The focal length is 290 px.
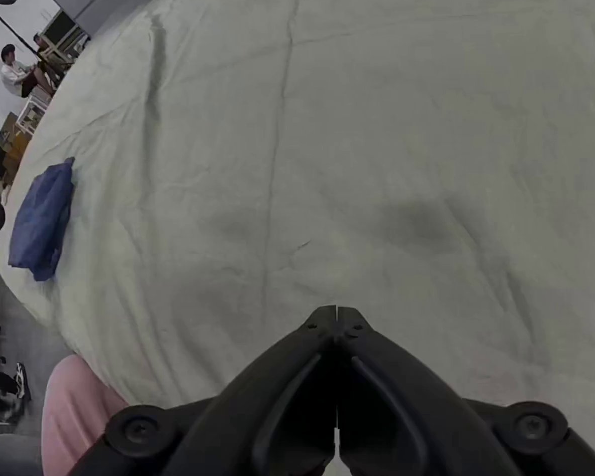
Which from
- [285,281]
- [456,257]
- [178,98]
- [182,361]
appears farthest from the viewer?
[178,98]

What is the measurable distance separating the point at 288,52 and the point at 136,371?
33.6cm

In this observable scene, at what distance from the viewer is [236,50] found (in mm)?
273

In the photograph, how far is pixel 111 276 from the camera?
0.27m

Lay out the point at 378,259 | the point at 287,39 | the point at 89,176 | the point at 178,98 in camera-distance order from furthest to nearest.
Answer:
1. the point at 89,176
2. the point at 178,98
3. the point at 287,39
4. the point at 378,259

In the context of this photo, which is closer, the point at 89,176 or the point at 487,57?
the point at 487,57

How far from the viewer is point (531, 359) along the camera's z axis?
0.371 ft

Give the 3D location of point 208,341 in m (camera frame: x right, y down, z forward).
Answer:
(-0.067, 0.078, 0.201)

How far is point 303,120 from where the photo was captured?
20.9cm

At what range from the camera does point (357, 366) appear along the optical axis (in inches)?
2.89

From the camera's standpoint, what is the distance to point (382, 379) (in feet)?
0.21

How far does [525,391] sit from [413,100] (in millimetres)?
204

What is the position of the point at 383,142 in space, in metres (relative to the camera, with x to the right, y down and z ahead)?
(0.057, -0.063, 0.177)

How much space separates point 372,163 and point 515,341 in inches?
5.57

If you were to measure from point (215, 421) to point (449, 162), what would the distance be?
0.17 meters

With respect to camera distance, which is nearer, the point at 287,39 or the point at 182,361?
the point at 182,361

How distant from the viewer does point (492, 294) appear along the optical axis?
131 mm

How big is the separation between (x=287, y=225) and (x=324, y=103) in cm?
10.0

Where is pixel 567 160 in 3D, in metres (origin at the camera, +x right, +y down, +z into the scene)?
(0.169, -0.041, 0.119)

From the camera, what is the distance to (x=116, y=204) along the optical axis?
0.29 meters

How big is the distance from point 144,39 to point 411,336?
2.147 feet

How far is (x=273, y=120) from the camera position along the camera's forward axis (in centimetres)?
22.2

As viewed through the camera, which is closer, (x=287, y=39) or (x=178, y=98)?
(x=287, y=39)
